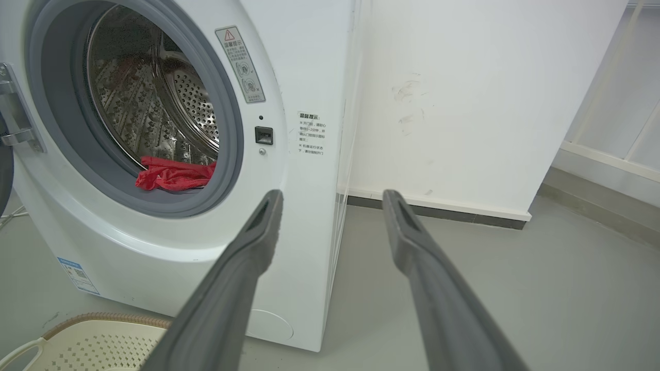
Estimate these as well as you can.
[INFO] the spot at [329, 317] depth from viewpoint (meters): 0.623
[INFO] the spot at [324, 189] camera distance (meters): 0.322
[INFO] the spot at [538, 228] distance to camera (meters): 0.967
